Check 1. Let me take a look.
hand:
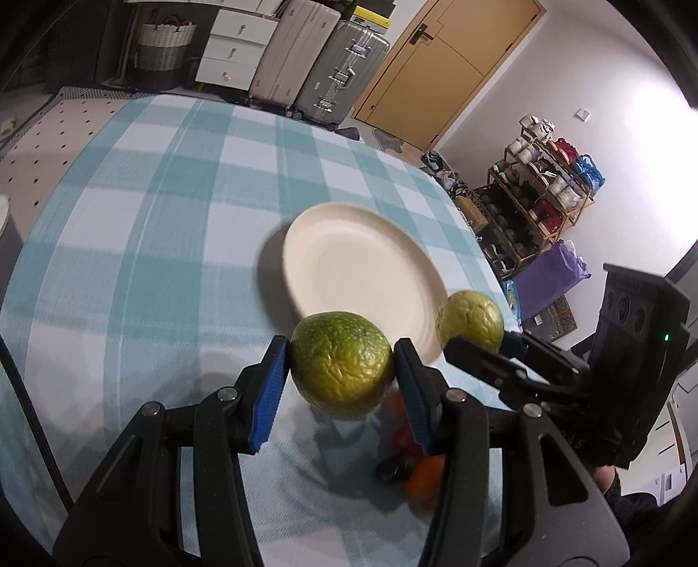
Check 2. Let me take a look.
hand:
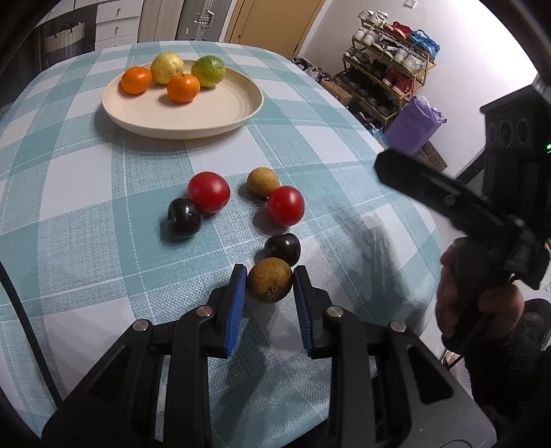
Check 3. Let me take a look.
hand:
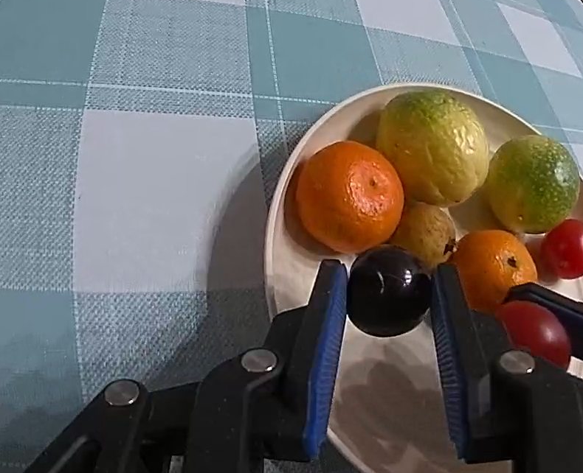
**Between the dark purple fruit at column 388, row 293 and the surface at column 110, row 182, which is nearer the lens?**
the dark purple fruit at column 388, row 293

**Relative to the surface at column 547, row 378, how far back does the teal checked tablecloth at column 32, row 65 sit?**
11.6 centimeters

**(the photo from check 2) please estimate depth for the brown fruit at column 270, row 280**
11.7 centimeters

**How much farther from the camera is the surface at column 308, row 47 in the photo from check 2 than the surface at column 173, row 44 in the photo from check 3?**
191.8 centimeters

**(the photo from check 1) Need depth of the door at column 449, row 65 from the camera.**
180.4 centimeters

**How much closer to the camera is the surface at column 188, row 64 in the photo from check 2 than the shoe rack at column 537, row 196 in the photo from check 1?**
123.4 centimeters

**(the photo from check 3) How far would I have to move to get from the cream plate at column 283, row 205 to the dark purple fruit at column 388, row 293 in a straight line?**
6.6 centimeters

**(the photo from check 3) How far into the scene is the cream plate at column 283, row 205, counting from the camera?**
17.7 centimeters

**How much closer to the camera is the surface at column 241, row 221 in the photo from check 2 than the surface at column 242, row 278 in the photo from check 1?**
6.1 centimeters

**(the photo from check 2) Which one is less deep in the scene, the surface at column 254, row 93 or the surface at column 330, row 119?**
the surface at column 254, row 93

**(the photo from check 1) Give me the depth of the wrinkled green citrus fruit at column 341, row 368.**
10.9 centimeters

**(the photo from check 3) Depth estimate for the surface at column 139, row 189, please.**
18.3 centimeters

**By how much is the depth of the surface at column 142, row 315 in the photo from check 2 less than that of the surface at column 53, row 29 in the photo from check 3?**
8.5 centimeters

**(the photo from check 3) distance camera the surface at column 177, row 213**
18.5 centimeters

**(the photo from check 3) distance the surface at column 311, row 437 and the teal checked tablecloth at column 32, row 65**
20.5 centimeters

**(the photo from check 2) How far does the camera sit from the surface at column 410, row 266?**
22.6 centimeters

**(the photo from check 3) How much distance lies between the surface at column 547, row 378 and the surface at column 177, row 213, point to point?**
15.2 centimeters

